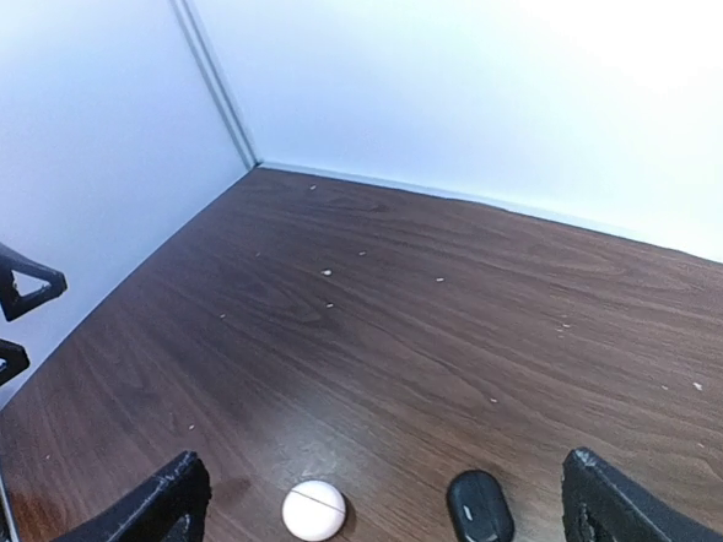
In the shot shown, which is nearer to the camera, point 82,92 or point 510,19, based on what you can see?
point 510,19

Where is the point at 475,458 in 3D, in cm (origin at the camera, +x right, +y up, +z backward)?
(8.8, -14.6, -29.4)

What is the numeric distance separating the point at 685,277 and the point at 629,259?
2.65 inches

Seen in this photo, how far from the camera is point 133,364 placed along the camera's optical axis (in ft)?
1.596

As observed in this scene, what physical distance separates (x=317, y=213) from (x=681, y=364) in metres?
0.505

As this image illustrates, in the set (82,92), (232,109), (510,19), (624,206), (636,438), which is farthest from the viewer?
(232,109)

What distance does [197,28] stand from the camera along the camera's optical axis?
0.647 m

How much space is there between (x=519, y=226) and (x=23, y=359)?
1.618 feet

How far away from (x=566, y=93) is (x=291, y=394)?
41.5cm

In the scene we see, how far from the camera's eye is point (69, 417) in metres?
0.446

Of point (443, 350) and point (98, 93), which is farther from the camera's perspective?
point (98, 93)

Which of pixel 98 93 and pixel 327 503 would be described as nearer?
pixel 327 503

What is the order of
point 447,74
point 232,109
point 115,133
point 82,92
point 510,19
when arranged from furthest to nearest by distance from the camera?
point 232,109
point 115,133
point 82,92
point 447,74
point 510,19

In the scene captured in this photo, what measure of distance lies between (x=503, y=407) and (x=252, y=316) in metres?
0.307

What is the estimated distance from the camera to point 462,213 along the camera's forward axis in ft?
1.697

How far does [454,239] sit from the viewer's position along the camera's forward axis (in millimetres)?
485

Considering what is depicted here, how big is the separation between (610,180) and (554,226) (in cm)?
8.7

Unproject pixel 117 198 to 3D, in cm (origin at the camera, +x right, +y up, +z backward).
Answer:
(-43.3, 12.6, -64.3)

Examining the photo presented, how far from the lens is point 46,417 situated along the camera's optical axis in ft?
1.501

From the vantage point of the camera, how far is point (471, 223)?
0.497 meters

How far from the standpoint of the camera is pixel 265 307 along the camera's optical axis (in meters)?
0.495

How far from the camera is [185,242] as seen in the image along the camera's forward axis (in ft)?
2.218

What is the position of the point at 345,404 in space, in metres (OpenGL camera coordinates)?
(-0.015, -0.121, -0.366)
